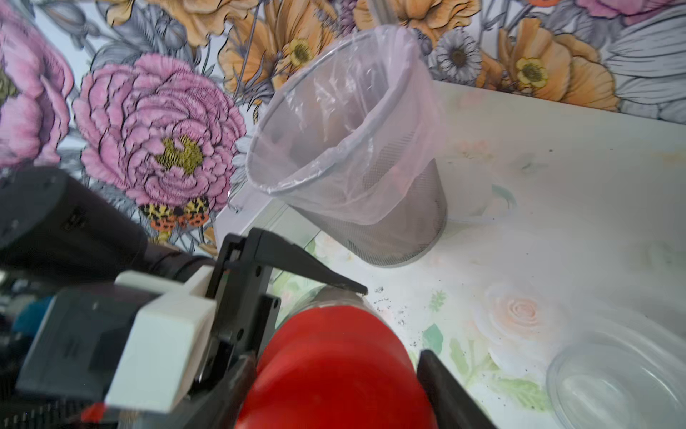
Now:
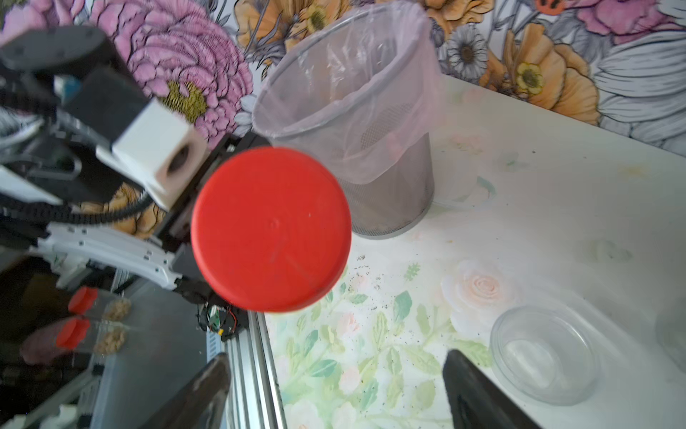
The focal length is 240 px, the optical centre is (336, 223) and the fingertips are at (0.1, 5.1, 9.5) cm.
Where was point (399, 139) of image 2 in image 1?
[405, 171]
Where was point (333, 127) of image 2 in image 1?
[331, 175]
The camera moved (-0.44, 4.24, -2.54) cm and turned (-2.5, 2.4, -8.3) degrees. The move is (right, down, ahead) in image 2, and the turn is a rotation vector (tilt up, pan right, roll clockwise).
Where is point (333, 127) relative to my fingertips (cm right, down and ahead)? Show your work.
Match in image 1: (331, 175)
Lens distortion: small, but non-square pixels can throw off triangulation
Estimated depth ≈ 26.8 cm
Right of the camera ≈ -0.4 cm
Down from the camera ≈ -10.0 cm
From the fingertips = (right, down, depth) - fingertips = (-0.4, -10.0, 26.8) - (0.1, 5.1, 9.5) = (-0.5, -15.1, 17.3) cm
Is that point where the fingertips would close? no
